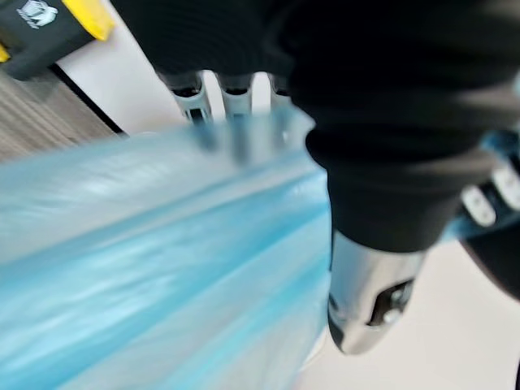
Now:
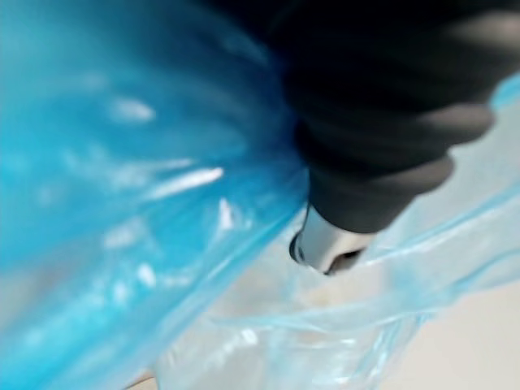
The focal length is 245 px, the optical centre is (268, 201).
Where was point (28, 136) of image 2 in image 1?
out of view
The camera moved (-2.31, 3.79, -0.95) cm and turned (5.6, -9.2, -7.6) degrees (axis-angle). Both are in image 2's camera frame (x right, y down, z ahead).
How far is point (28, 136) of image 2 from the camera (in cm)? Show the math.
Same point in image 1: out of view, so can't triangulate
Estimated depth ≈ 11.9 cm
